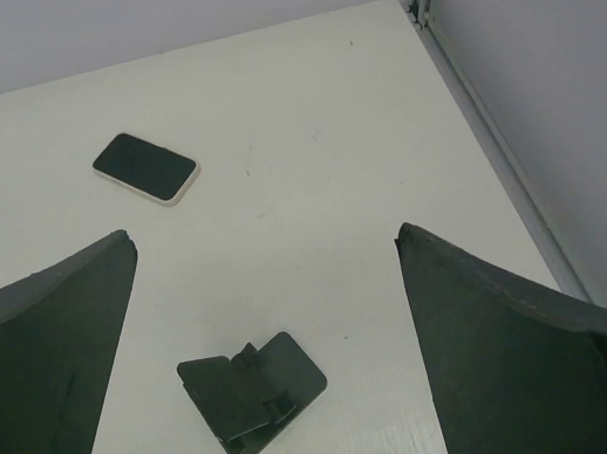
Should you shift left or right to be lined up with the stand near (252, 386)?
left
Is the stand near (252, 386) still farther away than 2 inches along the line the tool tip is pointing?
No.
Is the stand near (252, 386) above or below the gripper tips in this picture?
Below.
